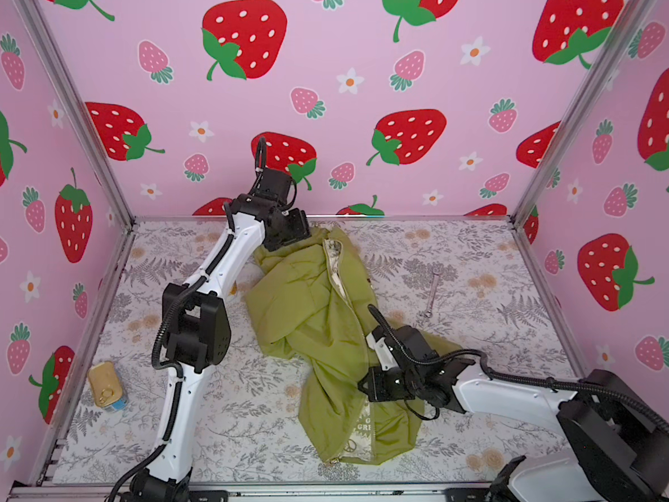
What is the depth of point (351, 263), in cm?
100.3
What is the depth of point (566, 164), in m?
1.080
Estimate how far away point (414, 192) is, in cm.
120.8
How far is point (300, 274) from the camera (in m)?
0.993
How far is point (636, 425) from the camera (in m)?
0.475
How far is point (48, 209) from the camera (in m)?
0.905
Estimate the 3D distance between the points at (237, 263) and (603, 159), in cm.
86.3
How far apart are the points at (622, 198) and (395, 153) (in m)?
0.513
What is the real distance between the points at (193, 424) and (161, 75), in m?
0.754
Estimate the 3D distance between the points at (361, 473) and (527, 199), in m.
0.903
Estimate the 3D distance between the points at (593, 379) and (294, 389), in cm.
57.6
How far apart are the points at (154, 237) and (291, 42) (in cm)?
65.3
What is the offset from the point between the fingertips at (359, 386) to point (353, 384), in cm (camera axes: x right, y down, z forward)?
-1.2, -0.5, -0.1
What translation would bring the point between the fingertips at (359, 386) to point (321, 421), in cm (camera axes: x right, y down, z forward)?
-8.4, 5.5, -5.2
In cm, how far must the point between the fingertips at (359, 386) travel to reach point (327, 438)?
12.9
